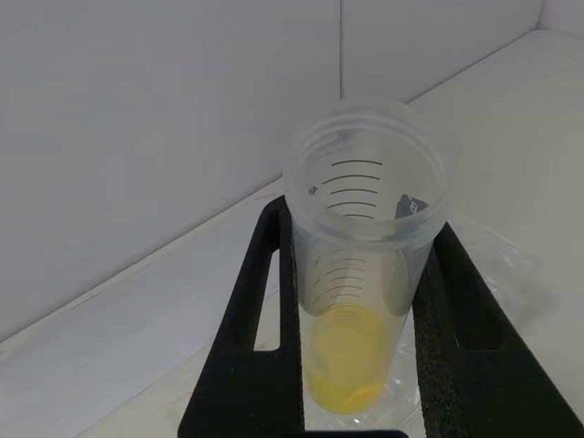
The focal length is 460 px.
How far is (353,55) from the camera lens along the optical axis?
0.46 metres

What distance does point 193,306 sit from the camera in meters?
0.38

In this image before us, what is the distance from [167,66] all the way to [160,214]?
0.434ft

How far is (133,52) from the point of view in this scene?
322mm

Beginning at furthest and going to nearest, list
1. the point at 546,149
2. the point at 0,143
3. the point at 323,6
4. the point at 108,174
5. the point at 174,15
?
the point at 546,149 → the point at 323,6 → the point at 108,174 → the point at 174,15 → the point at 0,143

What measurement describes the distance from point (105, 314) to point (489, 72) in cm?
54.4

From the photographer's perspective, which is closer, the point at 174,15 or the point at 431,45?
the point at 174,15

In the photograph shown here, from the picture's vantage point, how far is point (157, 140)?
37.2 centimetres

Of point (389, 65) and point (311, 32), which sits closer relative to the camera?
point (311, 32)

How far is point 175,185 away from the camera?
16.08 inches

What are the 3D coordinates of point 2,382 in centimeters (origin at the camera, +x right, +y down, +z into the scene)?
(-21.5, 12.2, 34.5)

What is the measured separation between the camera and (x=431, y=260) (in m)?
0.10

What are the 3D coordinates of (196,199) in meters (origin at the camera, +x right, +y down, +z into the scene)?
(-0.088, -0.018, 0.433)

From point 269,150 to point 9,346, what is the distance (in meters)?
0.28

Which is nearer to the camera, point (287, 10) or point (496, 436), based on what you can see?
point (496, 436)

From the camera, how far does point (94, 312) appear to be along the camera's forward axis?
38.3cm

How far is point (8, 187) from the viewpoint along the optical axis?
1.043 ft

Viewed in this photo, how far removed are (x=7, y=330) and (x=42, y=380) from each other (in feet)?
0.21

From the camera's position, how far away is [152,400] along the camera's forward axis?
0.33 m

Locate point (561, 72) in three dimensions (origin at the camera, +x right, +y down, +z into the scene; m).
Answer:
(0.354, -0.193, 0.583)

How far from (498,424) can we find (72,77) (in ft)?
1.06

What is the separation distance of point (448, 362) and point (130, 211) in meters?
0.36

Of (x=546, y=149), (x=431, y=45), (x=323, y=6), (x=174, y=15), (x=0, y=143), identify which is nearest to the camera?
(x=0, y=143)
